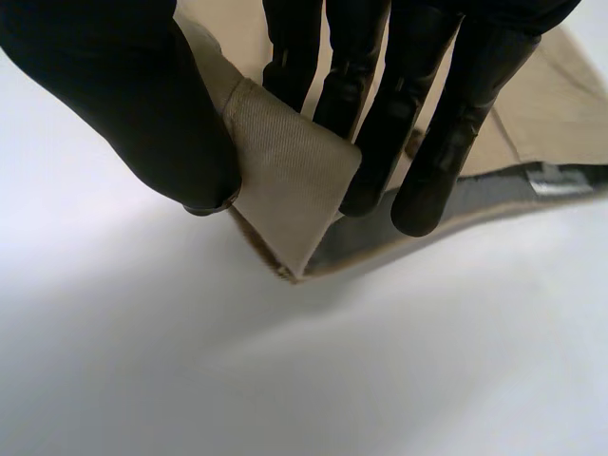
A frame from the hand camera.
Please compare the spot at pixel 558,322 and the spot at pixel 186,252 and say which is nearer to the camera. Reply in plain English.
That's the spot at pixel 186,252.
Please compare the spot at pixel 119,344 and the spot at pixel 409,360 and say which is nearer to the camera. Reply in plain English.
That's the spot at pixel 119,344.
Please compare the spot at pixel 58,440 and the spot at pixel 470,413 and say which is nearer to the camera. Reply in plain English.
That's the spot at pixel 58,440.
What's the distance from my viewpoint to the spot at pixel 179,235 in cm? No need to be exact. Reply in plain English.
That's 19 cm.
How distant is the spot at pixel 470,413 from the spot at pixel 186,252 in cm? No need to be exact. Reply in plain English.
About 17 cm, straight-line.
